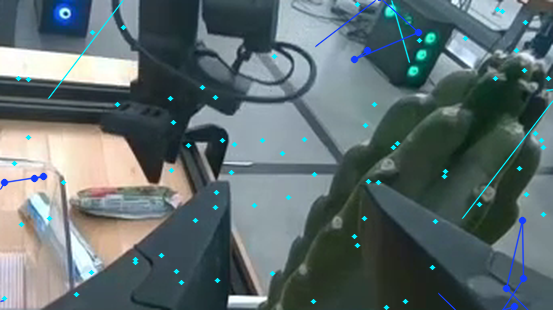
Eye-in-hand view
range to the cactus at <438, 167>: 17.3 centimeters
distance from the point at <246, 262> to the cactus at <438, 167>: 40.9 centimeters
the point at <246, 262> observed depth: 55.7 centimeters
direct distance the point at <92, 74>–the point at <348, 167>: 66.1 centimeters
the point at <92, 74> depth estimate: 77.8 centimeters
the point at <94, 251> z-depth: 51.9 centimeters
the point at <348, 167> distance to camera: 21.1 centimeters
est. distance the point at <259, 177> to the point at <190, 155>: 153.3 centimeters
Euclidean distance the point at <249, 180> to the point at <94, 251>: 165.3 centimeters
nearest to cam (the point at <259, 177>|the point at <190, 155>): The point at <190, 155>
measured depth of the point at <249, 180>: 217.1 centimeters
